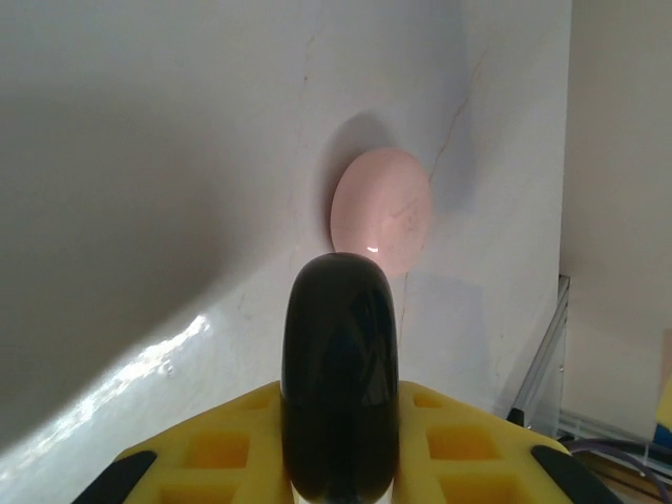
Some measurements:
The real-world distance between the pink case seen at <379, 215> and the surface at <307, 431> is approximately 86 mm.
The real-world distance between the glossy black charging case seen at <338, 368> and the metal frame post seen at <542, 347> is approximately 501 mm.
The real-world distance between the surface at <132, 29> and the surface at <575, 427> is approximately 787 mm.
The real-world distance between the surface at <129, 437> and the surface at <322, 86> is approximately 115 mm.
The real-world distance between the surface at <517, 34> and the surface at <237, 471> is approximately 291 mm.
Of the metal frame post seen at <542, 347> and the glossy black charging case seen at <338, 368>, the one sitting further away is the metal frame post.
